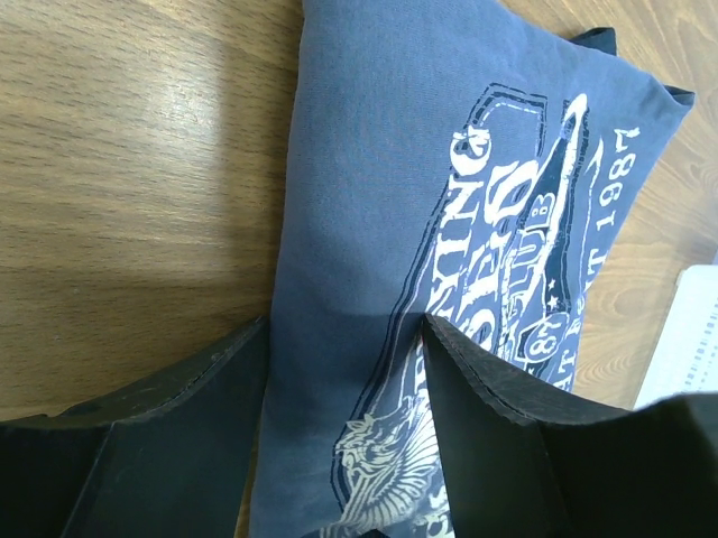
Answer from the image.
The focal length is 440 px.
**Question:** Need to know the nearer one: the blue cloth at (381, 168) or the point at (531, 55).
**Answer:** I'd say the blue cloth at (381, 168).

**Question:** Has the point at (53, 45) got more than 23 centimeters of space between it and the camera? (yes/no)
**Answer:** no

